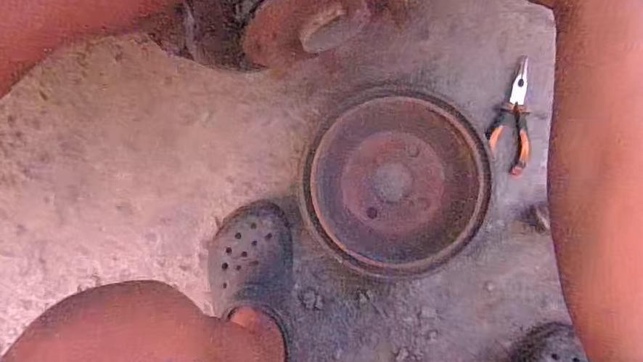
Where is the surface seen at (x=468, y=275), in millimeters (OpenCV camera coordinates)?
(199, 127, 642)

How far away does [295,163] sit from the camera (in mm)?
653

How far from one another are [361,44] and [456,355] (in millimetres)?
443

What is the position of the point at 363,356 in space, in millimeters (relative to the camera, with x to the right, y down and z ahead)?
(59, 242, 653)

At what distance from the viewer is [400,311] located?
650 mm

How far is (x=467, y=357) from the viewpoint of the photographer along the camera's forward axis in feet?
2.124

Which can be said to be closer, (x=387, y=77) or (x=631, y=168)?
(x=631, y=168)

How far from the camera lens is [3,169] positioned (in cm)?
67.9

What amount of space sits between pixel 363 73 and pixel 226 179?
241mm

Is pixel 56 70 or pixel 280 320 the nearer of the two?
pixel 280 320

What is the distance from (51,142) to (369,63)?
1.531ft

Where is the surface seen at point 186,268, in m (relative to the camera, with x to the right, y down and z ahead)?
(-0.190, 0.123, 0.665)

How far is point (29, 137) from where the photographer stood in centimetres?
67.7

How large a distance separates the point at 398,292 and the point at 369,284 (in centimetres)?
4.2

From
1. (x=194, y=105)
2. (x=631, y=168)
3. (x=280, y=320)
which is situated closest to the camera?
(x=631, y=168)

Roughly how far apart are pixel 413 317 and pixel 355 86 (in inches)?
12.90

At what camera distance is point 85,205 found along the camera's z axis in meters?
0.681

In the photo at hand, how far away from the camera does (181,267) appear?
0.667m

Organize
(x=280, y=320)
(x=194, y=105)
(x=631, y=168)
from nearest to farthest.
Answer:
(x=631, y=168)
(x=280, y=320)
(x=194, y=105)

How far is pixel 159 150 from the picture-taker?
26.76 inches

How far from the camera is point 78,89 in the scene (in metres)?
0.679

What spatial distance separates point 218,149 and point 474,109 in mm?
355

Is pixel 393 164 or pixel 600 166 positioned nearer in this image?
pixel 600 166
